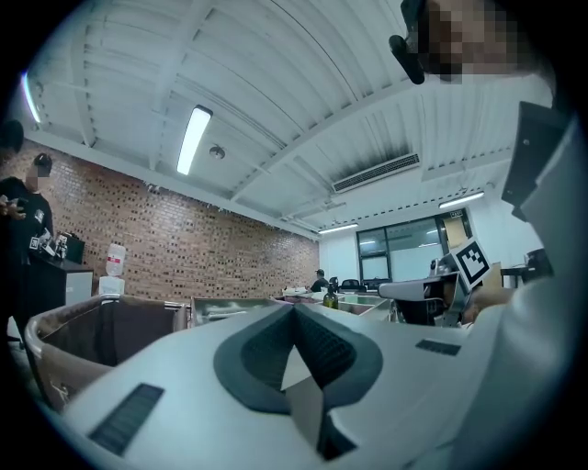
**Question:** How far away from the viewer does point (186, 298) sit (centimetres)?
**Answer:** Approx. 230.6 cm

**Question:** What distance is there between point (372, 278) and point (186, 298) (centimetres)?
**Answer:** Approx. 572.0 cm

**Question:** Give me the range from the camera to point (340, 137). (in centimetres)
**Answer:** Approx. 194.7 cm

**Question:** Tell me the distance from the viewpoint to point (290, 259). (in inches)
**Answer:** Approx. 191.0 in

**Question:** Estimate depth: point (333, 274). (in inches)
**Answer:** Approx. 218.2 in

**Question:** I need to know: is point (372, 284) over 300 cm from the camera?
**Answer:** Yes

